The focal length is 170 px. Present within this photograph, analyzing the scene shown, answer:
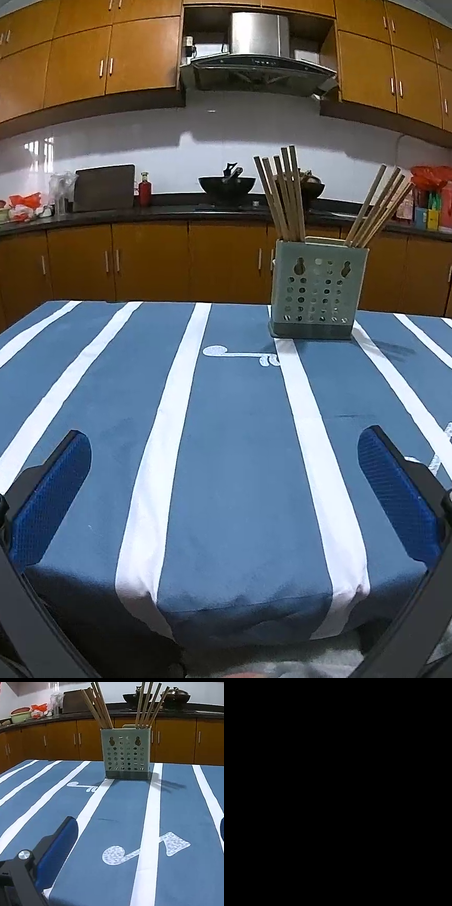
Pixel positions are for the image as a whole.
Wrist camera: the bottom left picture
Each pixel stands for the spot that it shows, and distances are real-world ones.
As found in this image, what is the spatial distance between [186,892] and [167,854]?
70mm

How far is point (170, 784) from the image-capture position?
0.442m

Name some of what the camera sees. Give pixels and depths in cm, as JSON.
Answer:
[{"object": "pale green perforated utensil holder", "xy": [126, 753], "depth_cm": 45.2}]

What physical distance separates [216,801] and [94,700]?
38.1cm

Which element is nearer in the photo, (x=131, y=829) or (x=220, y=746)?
(x=131, y=829)

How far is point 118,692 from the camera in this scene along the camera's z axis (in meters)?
1.846

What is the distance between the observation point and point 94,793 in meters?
0.428

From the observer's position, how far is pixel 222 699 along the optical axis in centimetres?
155.7

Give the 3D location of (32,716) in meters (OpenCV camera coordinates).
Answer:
(-1.143, -0.992, 2.022)

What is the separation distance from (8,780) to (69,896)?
49.6 cm

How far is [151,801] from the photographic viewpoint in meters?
0.376

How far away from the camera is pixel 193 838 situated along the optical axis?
258 millimetres

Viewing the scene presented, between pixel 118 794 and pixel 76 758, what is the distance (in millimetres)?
1432

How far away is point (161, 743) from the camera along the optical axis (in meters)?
1.493

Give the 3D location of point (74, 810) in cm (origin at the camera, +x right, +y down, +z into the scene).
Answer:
(-8.3, 3.6, 36.9)

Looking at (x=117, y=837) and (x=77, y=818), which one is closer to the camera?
(x=117, y=837)

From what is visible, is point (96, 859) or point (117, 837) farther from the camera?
point (117, 837)

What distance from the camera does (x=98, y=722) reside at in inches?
16.56
